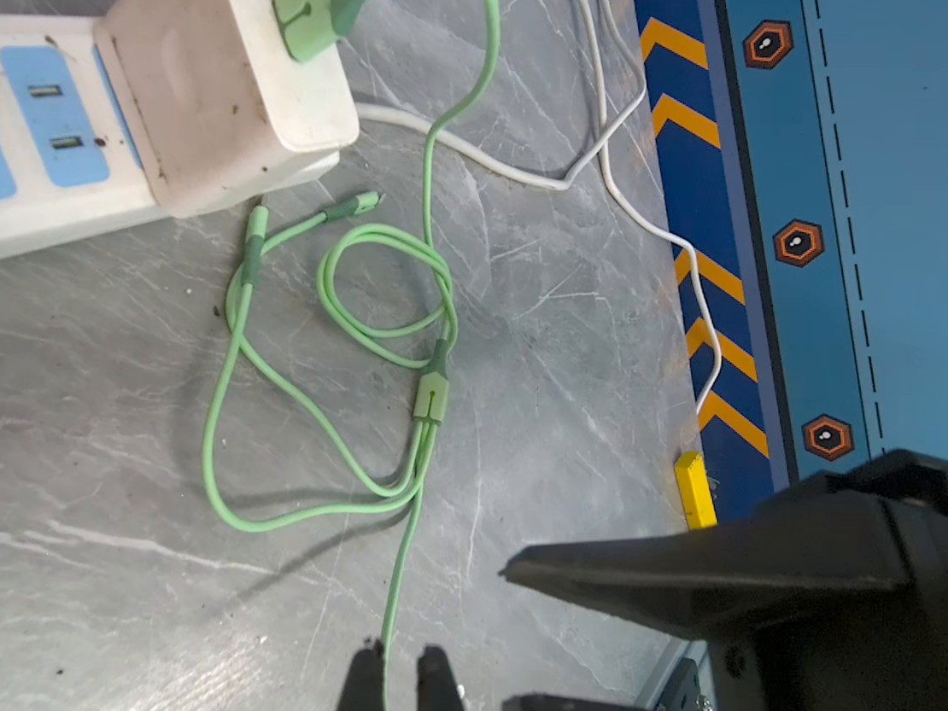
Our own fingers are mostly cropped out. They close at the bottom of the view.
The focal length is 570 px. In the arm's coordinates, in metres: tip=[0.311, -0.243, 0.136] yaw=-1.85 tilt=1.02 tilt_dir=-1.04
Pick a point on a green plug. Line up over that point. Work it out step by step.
Green plug: at (314, 6)
Going straight down, the gripper lands at: (105, 587)
Error right in the image ~ -0.006 m (measured in the arm's xy plane; from this camera angle, the point appears right of the landing spot)
Error up in the image ~ 0.128 m
Image right, in the arm's axes = (cos(yaw), sin(yaw)) = (cos(-1.85), sin(-1.85)) = (-0.276, -0.961)
Image up, in the arm's axes = (-sin(yaw), cos(yaw)) = (0.961, -0.276)
Move = error right * image right + error up * image up = -0.006 * (-0.276, -0.961) + 0.128 * (0.961, -0.276) = (0.125, -0.030) m
Goal = tip + move = (0.311, -0.243) + (0.125, -0.030) = (0.436, -0.273) m
Length of the move = sqrt(0.125**2 + (-0.030)**2) = 0.129 m
Lined up before the move (within 0.02 m)? 0.129 >= 0.02, so no
